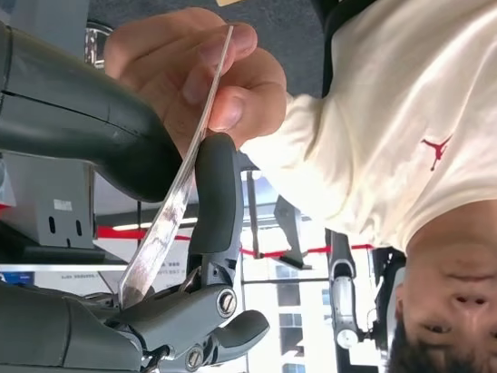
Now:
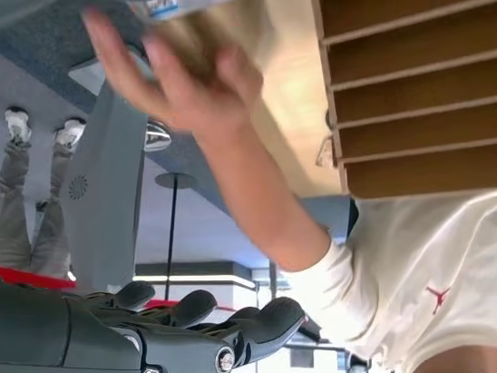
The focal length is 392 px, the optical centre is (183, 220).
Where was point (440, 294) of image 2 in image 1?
[439, 145]
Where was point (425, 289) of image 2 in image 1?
[421, 142]
